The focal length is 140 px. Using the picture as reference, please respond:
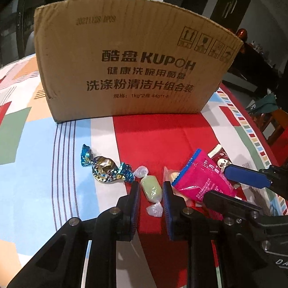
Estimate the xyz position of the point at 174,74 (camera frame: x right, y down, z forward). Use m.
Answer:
(0.035, -0.081, 0.141)

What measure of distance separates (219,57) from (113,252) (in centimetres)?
20.4

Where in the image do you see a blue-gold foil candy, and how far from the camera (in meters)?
(104, 167), 0.122 meters

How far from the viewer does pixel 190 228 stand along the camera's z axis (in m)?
0.06

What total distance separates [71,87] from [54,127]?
0.07m

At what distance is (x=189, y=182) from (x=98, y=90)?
0.442 feet

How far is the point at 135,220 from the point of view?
79 mm

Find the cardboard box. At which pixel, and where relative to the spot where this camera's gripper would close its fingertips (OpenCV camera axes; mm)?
[135,64], offset (-16, -121, -8)

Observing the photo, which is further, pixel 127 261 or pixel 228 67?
pixel 228 67

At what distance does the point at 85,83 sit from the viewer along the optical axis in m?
0.12

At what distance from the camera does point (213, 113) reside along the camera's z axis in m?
0.24

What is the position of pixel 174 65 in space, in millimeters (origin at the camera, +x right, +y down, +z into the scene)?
(33, -86, 130)

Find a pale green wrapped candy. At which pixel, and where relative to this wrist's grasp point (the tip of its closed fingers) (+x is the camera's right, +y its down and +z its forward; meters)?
(151, 191), offset (0.000, 0.004, -0.005)

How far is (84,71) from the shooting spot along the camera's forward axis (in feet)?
0.36

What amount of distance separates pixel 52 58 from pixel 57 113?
0.244ft

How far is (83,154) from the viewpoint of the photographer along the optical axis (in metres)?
0.13

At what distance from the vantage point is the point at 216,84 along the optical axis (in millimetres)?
164

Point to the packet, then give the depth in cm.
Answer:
(199,177), 12.3 cm

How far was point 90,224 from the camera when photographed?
68 millimetres

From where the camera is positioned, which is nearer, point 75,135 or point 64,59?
point 64,59

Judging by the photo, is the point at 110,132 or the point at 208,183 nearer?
the point at 208,183
